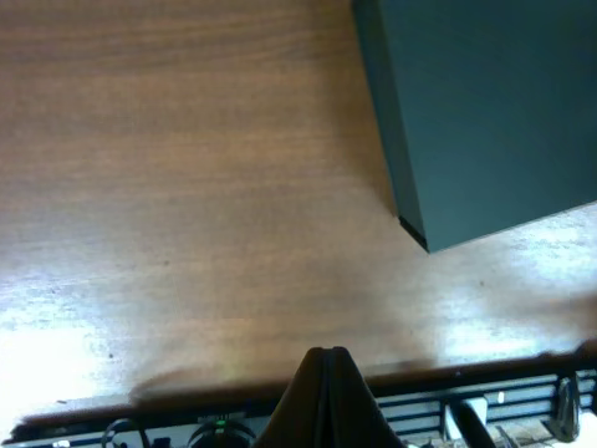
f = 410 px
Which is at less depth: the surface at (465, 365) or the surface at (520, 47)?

surface at (520, 47)

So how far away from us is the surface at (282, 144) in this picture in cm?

33.9

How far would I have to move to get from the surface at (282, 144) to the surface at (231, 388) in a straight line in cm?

24.8

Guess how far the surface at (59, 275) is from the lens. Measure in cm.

36.7

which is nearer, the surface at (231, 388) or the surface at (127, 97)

surface at (127, 97)

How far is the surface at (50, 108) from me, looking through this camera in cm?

32.5

